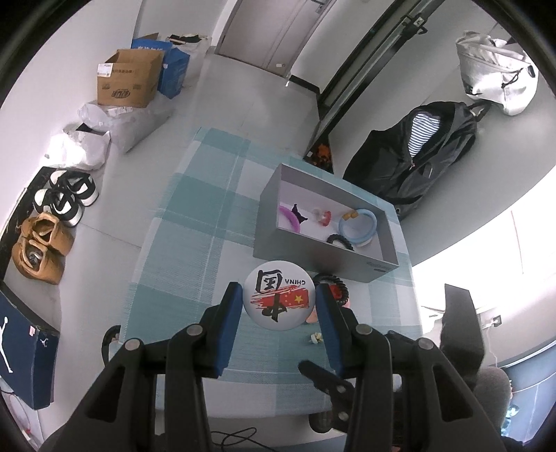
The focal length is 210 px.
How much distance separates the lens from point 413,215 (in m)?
0.53

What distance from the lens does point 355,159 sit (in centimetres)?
63.8

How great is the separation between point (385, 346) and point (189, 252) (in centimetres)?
19.4

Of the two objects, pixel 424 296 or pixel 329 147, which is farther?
pixel 329 147

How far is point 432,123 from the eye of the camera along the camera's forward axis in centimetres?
34.8

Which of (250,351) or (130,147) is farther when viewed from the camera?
(130,147)

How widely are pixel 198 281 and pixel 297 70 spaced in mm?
2414

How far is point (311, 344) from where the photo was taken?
8.45 inches

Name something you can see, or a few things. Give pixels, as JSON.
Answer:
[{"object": "blown-out window", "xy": [487, 250]}]

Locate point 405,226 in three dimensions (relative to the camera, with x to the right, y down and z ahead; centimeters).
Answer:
(37.6, -3.2, 54.9)

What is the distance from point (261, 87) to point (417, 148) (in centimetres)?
156.6

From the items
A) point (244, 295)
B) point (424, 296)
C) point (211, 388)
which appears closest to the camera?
point (244, 295)

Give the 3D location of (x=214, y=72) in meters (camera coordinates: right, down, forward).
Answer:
(-0.519, -1.361, 1.321)

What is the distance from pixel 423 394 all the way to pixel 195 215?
0.804 ft

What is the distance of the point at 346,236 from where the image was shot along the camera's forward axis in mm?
316

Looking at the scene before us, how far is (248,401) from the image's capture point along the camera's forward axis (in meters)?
0.16

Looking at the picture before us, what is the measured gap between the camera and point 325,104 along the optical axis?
1670 millimetres

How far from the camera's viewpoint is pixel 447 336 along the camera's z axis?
0.11 metres
